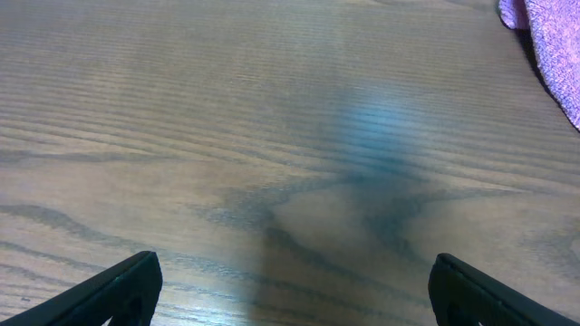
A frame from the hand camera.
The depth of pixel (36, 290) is 18.7 cm.
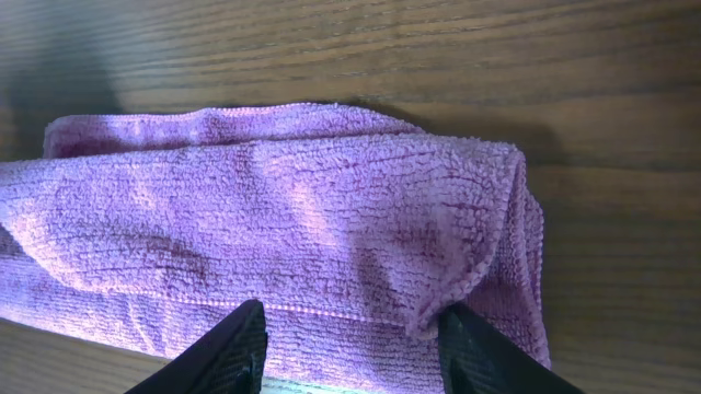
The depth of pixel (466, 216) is 10.5 cm.
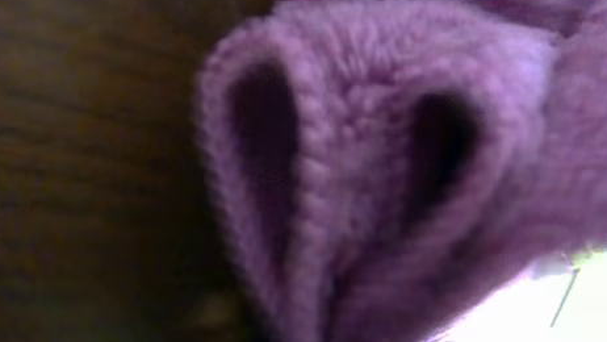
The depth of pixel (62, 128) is 4.9 cm.
